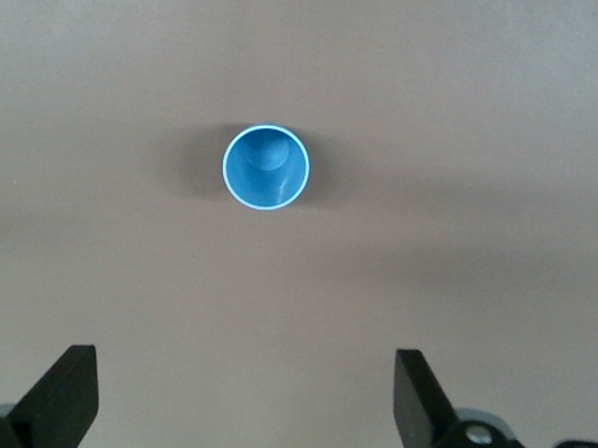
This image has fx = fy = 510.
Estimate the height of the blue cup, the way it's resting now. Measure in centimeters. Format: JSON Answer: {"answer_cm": 7.7}
